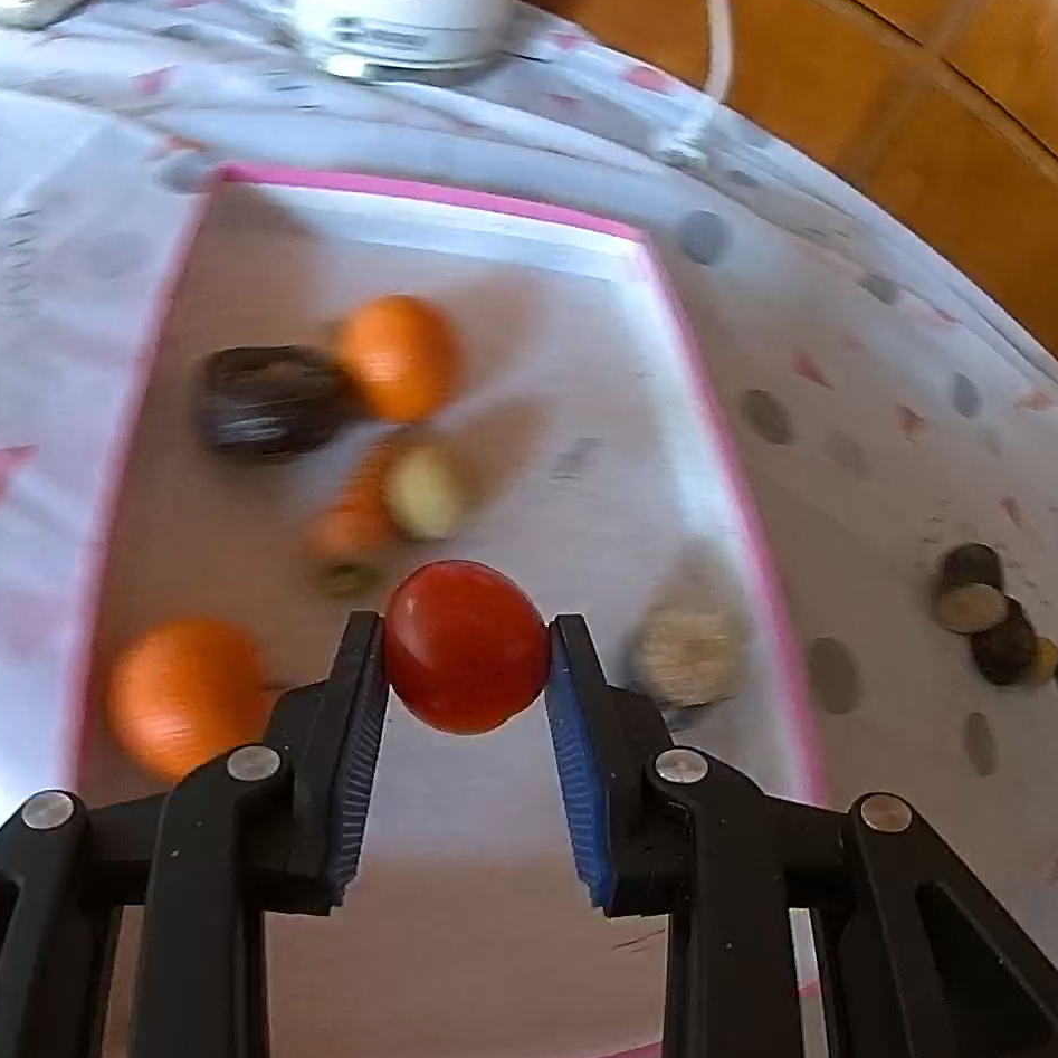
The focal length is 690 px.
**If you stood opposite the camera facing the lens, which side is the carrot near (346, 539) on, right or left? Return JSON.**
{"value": "right"}

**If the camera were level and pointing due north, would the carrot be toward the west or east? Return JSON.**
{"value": "west"}

